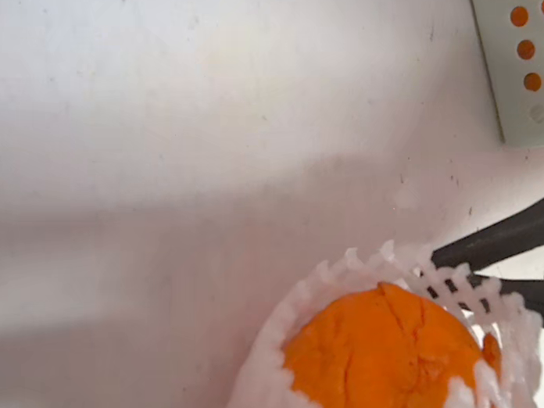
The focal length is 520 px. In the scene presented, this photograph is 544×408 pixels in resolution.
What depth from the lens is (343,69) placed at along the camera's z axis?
0.173 m

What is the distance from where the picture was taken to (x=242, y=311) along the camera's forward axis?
0.142m

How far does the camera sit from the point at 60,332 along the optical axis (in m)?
0.115

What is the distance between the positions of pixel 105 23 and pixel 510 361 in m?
0.114

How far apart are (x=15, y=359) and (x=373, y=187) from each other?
0.370ft

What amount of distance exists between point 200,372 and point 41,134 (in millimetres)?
62

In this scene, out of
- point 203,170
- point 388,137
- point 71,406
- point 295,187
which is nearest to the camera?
point 71,406

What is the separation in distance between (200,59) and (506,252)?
97 mm

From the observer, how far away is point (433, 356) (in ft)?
0.351

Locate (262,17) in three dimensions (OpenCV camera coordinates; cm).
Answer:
(-0.2, -5.0, 15.1)

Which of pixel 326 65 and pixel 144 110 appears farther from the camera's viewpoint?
pixel 326 65

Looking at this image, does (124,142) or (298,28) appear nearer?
(124,142)

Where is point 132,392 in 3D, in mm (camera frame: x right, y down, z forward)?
(-29, 38, 123)

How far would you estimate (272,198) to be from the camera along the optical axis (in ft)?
0.491

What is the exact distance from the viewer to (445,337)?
0.363ft

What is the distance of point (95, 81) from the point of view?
0.120m

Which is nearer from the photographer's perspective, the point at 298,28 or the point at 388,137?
the point at 298,28

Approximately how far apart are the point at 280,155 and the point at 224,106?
2.2 cm

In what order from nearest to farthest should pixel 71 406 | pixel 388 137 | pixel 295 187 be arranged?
pixel 71 406
pixel 295 187
pixel 388 137

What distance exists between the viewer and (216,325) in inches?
5.39

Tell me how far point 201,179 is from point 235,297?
30mm

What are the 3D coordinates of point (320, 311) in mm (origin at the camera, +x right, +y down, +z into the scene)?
(12, 23, 123)

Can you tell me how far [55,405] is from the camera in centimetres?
11.4
